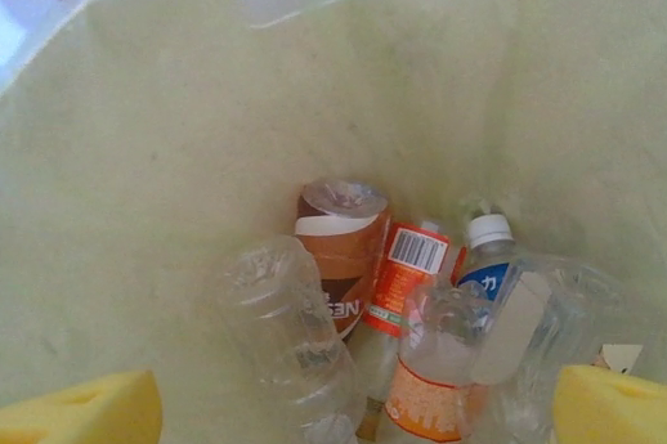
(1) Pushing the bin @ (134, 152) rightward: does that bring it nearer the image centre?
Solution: yes
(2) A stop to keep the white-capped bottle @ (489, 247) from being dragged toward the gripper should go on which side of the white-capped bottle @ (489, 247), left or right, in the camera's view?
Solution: left
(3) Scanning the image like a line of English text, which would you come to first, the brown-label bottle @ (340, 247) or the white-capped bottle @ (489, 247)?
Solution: the brown-label bottle
